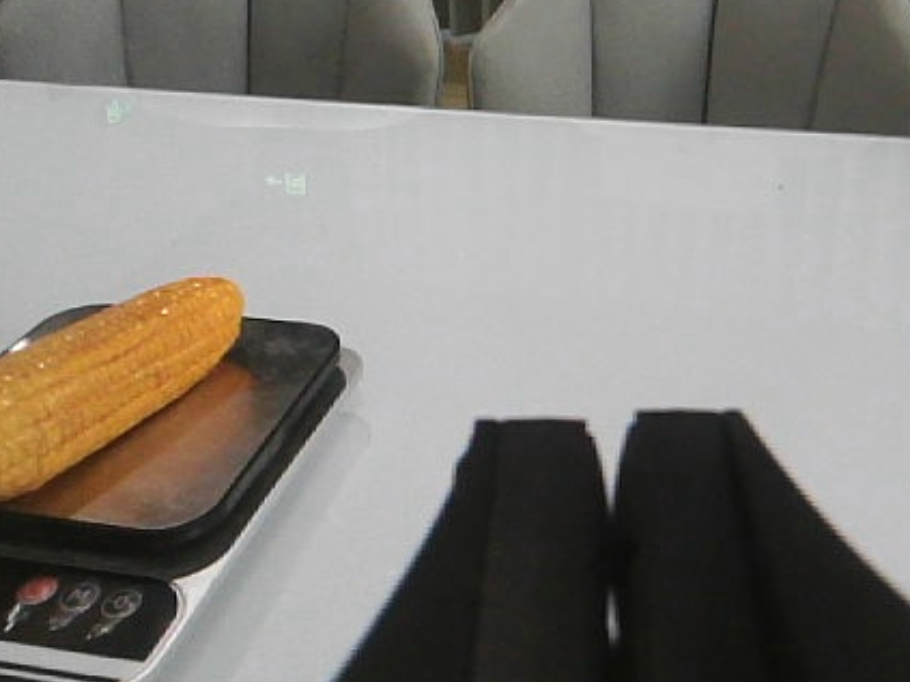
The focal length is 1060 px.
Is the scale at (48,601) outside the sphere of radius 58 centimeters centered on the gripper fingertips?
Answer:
No
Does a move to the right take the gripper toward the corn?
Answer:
No
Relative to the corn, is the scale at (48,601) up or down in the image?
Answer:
down
